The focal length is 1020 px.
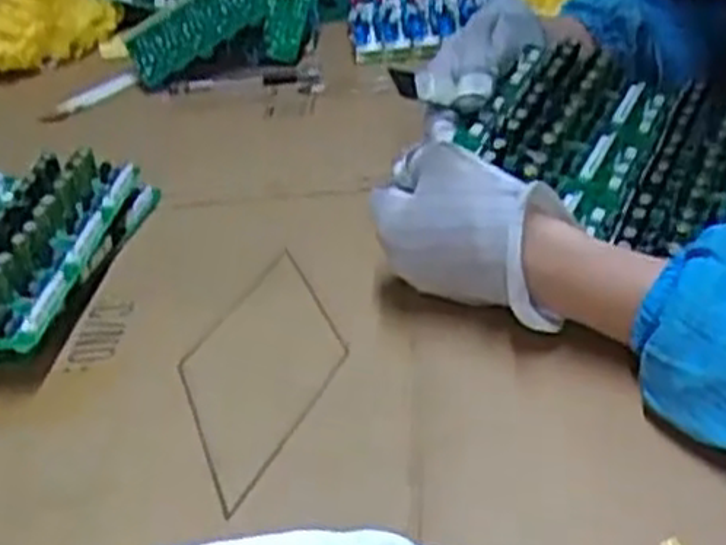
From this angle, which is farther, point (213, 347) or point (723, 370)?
point (213, 347)

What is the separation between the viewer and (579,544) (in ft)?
1.431

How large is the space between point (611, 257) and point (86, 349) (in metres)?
0.285

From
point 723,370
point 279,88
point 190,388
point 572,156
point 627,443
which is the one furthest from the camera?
point 279,88

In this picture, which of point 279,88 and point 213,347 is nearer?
point 213,347

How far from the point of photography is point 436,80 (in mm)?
613

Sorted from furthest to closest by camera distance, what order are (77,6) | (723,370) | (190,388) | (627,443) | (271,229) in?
(77,6) > (271,229) > (190,388) > (627,443) > (723,370)

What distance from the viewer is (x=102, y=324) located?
582mm

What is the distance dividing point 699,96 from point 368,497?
349mm

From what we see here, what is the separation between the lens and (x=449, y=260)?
0.506m

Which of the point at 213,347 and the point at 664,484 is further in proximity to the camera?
the point at 213,347

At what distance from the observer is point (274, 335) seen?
559mm

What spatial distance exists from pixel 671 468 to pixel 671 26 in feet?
1.399

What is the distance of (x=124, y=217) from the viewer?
670 mm

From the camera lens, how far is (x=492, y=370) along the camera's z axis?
499 mm

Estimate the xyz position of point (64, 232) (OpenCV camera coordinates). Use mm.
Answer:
(-174, -23, 611)

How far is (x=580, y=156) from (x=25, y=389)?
13.25 inches

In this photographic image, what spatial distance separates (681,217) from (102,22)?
2.154ft

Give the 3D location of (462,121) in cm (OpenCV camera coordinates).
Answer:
(6.0, -9.1, 61.1)

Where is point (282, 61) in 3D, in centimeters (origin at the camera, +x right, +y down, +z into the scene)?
(-7.2, -18.8, 92.1)

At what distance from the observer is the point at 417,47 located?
901mm

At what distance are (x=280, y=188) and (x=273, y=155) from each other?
6.4 centimetres

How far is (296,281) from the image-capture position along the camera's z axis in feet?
1.971
